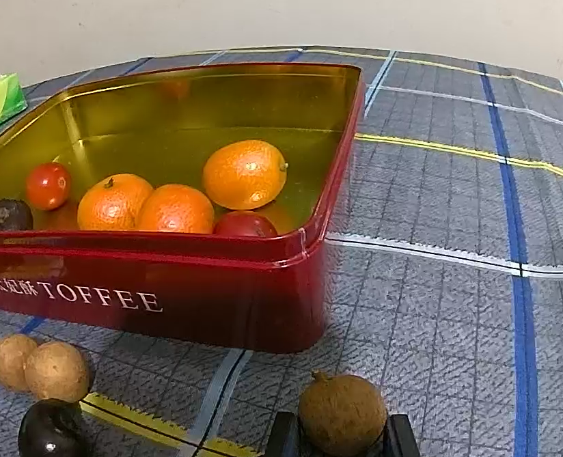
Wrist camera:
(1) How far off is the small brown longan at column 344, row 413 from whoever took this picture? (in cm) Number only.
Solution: 10.3
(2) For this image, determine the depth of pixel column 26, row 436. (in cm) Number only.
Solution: 10.6
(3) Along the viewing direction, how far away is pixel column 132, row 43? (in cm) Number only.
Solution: 66.3
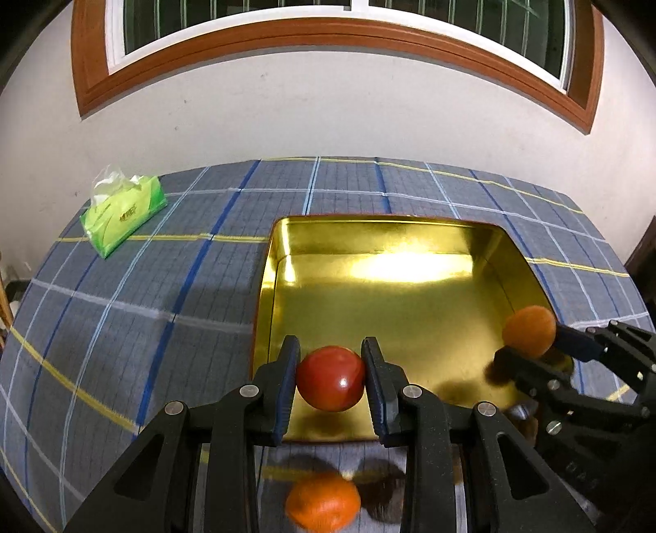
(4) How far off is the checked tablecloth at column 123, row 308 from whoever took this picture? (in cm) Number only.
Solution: 20.0
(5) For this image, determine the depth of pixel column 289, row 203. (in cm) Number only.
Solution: 31.6
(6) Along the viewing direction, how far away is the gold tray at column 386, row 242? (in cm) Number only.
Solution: 24.1
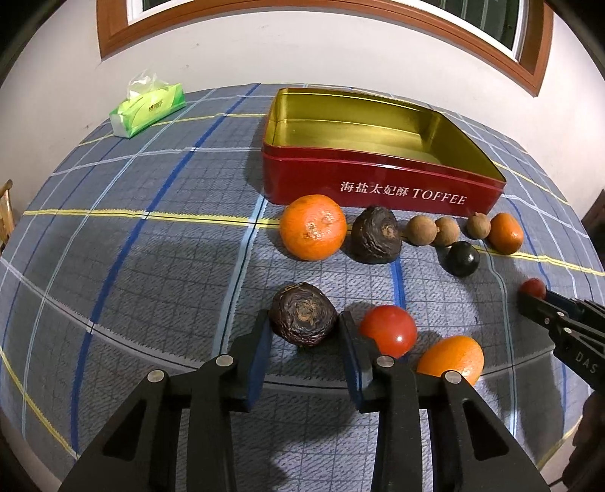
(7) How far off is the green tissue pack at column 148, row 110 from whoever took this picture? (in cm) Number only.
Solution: 27.3
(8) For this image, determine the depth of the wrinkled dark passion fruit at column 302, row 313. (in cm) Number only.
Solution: 10.9
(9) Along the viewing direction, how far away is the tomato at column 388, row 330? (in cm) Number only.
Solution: 10.3
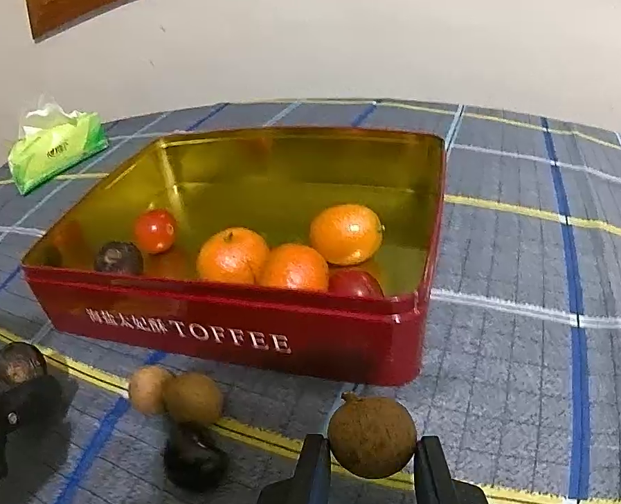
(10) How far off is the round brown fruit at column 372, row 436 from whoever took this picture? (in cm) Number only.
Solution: 10.2
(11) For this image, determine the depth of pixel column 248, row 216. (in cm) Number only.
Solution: 30.7
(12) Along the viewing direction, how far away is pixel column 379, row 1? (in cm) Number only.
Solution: 55.9
